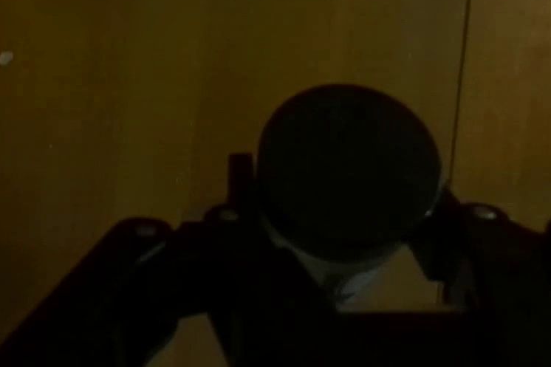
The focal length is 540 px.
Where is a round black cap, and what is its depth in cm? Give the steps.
Pixel: (346, 153)
Endpoints: (280, 233), (406, 107)
Span in the image = √((406 - 280)² + (233 - 107)²) = 178 px
Physical span ≈ 4.6 cm
Distance from the camera = focal length × physical span / span in the image = 540 × 4.6 / 178 = 14.0 cm
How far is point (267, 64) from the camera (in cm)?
31.5
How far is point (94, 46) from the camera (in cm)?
30.9
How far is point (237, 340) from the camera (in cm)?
9.8
